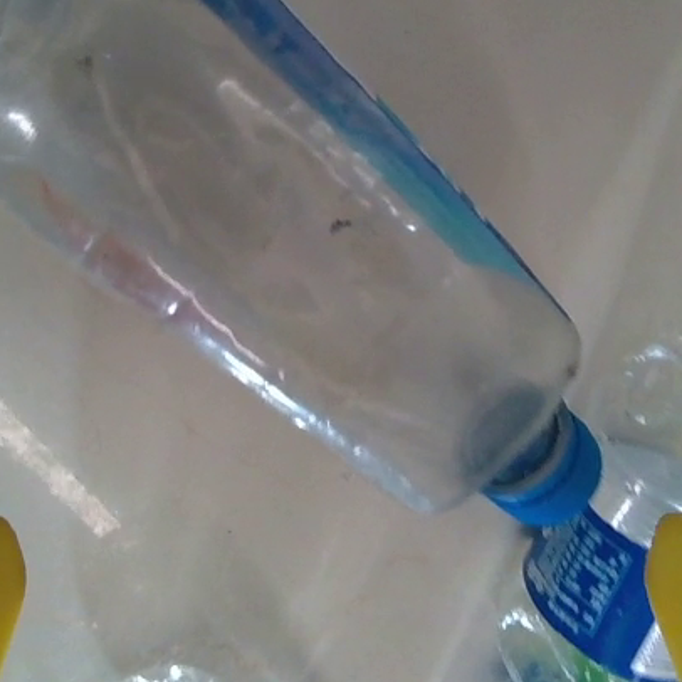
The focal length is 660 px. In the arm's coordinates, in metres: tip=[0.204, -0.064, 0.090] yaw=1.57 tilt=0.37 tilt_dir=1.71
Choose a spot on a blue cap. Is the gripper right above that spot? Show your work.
Blue cap: at (551, 496)
Where the gripper would land: (217, 334)
Error right in the picture ~ 0.067 m
Error up in the picture ~ -0.035 m
Picture right, in the arm's axes = (cos(yaw), sin(yaw)) = (cos(1.57), sin(1.57)) = (0.001, 1.000)
Picture up, in the arm's axes = (-sin(yaw), cos(yaw)) = (-1.000, 0.001)
Move = error right * picture right + error up * picture up = 0.067 * (0.001, 1.000) + (-0.035) * (-1.000, 0.001) = (0.035, 0.067) m
Target = tip + move = (0.204, -0.064) + (0.035, 0.067) = (0.239, 0.003) m
Length of the move = sqrt(0.035**2 + 0.067**2) = 0.076 m
Lined up (within 0.02 m)? 0.076 >= 0.02, so no
